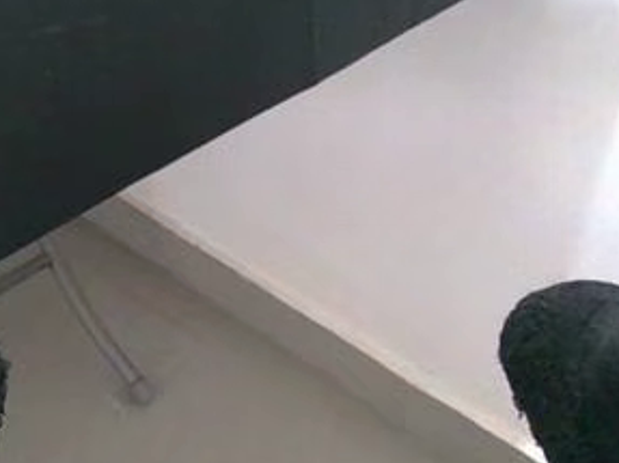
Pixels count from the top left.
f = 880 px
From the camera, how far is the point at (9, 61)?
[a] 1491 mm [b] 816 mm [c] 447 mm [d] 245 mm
[d]
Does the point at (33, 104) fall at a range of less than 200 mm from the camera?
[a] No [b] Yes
[a]
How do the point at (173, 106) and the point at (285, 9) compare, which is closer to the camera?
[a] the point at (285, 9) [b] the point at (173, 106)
[b]
